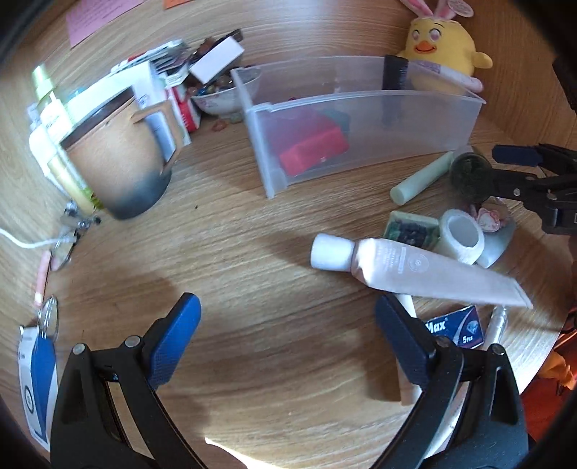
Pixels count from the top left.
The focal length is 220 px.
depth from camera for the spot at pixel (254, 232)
0.160 m.
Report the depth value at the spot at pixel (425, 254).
0.100 m.
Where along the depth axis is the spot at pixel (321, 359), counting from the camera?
0.105 m.
